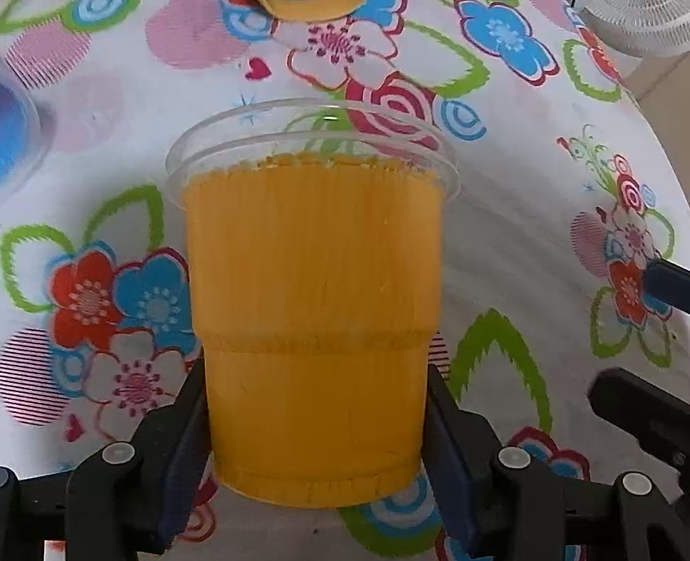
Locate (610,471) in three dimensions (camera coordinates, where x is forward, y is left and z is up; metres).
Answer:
(0.181, -0.138, -0.099)

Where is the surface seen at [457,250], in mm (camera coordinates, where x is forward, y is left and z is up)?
(193, -51, 13)

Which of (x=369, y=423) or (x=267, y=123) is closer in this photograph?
(x=369, y=423)

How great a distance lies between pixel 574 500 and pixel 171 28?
10.12 inches

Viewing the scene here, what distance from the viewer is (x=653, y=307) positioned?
0.716 ft

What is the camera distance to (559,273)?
0.204 m

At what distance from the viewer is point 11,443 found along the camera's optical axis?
0.124 m

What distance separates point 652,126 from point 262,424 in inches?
54.02

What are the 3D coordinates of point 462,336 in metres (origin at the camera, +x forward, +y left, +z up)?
(0.181, -0.050, -0.024)

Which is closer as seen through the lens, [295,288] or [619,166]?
[295,288]

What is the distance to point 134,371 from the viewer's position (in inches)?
5.74

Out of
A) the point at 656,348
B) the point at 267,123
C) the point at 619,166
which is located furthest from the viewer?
the point at 619,166

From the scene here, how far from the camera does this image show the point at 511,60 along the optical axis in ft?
0.814

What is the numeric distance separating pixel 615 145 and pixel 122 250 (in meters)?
0.302

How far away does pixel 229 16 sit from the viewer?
0.672 ft

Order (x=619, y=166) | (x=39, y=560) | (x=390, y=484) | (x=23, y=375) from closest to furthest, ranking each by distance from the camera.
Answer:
(x=39, y=560) → (x=390, y=484) → (x=23, y=375) → (x=619, y=166)

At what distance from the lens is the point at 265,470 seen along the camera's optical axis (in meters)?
0.085

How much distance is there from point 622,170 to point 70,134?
0.323 metres

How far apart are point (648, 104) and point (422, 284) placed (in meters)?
1.353

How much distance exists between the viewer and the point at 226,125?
18.3cm

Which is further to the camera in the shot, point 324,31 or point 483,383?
point 324,31

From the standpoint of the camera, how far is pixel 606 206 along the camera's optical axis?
0.755ft

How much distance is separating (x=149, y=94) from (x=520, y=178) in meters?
0.193
